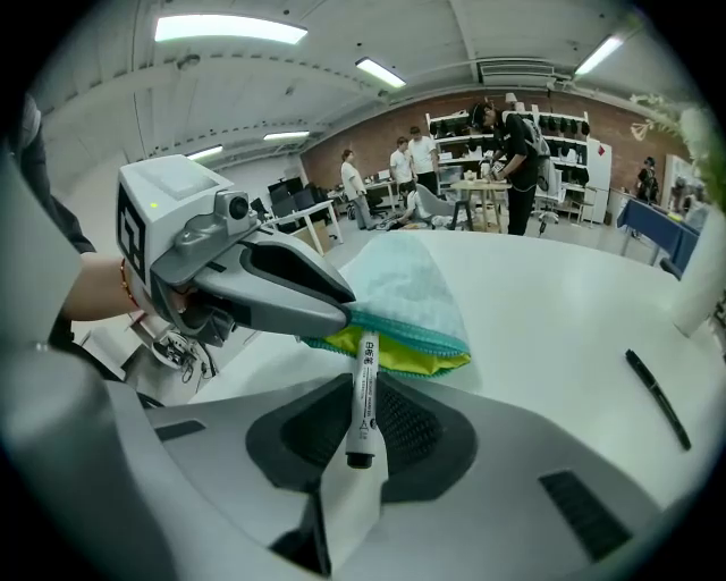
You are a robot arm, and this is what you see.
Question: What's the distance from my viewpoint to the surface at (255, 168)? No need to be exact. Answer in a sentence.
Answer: The camera sees the surface at (255, 168) at a depth of 400 cm.

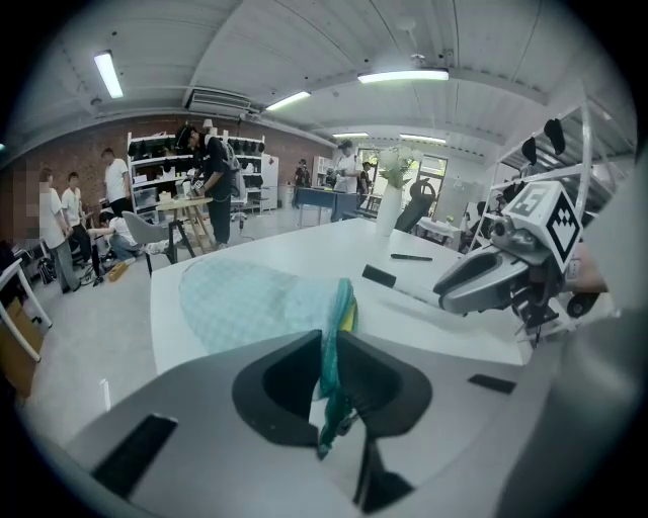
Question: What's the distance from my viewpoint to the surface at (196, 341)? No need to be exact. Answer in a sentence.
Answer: The camera sees the surface at (196, 341) at a depth of 13 cm.

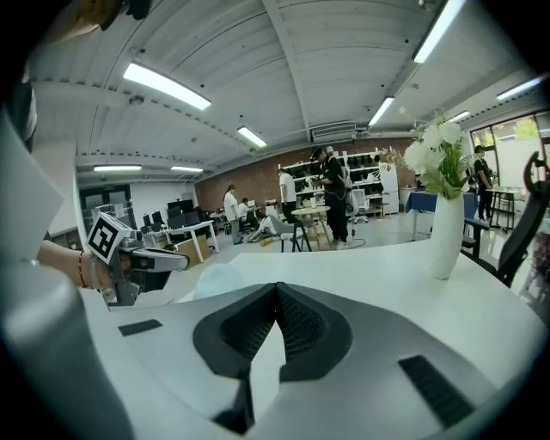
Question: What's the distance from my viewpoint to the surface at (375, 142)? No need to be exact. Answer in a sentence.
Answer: The camera sees the surface at (375, 142) at a depth of 317 cm.

